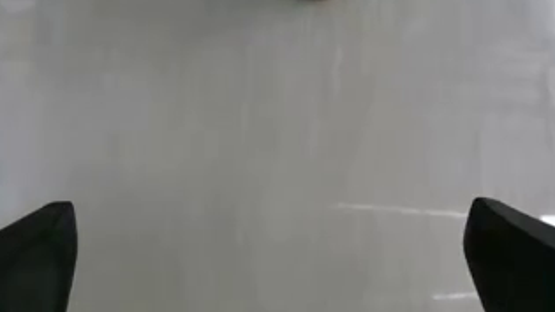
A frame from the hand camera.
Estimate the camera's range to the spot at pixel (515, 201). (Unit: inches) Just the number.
11.1

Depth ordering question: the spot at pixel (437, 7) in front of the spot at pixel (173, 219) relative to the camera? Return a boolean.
false

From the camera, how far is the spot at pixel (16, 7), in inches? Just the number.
8.0

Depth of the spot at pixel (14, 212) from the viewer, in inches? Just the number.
7.7

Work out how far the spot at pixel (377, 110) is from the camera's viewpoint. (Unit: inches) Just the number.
10.2

